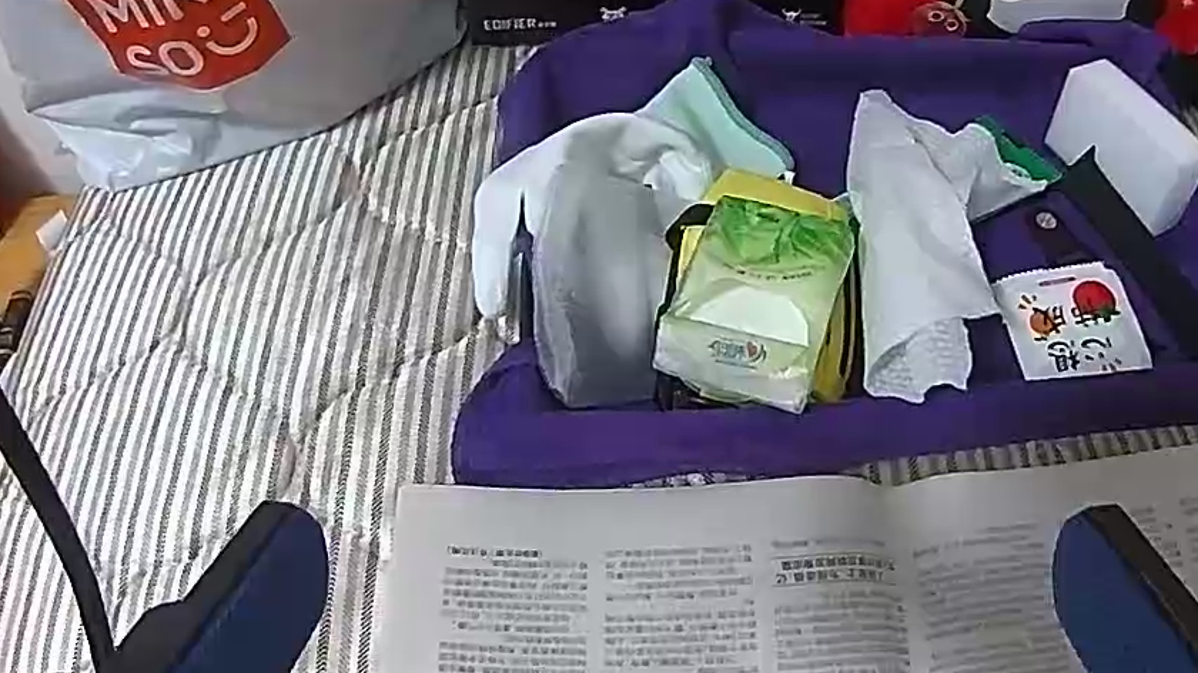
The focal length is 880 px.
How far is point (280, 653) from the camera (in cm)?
8.3
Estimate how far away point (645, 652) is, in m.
0.278
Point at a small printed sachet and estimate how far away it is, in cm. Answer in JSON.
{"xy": [1068, 320], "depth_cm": 36.0}
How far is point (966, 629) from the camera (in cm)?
28.1
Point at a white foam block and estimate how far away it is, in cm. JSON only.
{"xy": [1127, 140], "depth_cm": 38.2}
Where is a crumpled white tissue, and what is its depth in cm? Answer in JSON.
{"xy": [910, 257], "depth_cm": 31.9}
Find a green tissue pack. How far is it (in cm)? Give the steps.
Location: (756, 290)
Opposite edges: (680, 270), (833, 318)
Size in the image = sqrt((833 - 680)^2 + (318 - 270)^2) = 160 px
True size ≈ 5.5 cm
Distance from the camera = focal length * true size / size in the image = 880 * 5.5 / 160 = 30.2 cm
